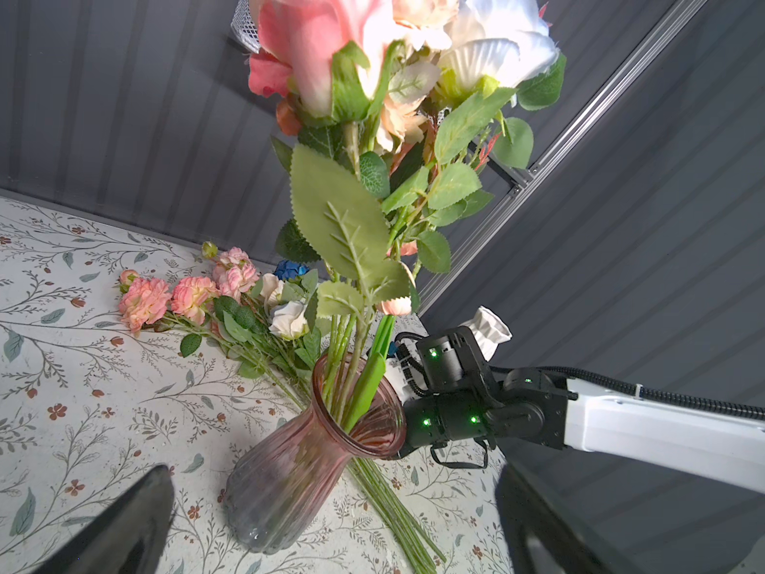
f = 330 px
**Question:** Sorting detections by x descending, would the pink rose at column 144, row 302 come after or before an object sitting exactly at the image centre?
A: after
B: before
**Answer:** A

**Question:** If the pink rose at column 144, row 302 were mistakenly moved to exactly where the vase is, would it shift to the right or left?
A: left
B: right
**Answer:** B

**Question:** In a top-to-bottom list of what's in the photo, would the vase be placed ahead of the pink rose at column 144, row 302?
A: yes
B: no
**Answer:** B

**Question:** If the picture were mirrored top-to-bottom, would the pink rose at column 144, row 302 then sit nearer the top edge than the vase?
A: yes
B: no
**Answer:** B

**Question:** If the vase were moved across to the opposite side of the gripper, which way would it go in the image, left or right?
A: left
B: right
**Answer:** B

